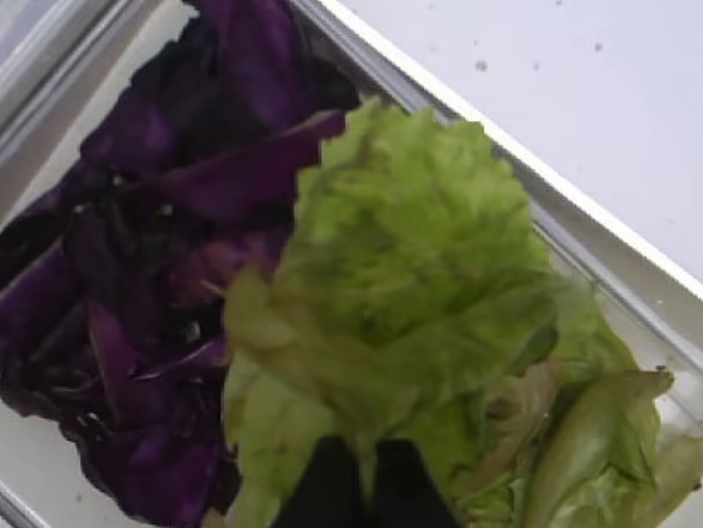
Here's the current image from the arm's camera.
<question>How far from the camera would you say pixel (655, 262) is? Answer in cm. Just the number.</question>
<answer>22.6</answer>
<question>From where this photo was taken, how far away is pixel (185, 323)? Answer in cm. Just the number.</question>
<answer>22.1</answer>
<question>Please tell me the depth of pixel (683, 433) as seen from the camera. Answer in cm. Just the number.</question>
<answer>22.4</answer>
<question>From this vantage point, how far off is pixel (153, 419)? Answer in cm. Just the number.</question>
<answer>22.5</answer>
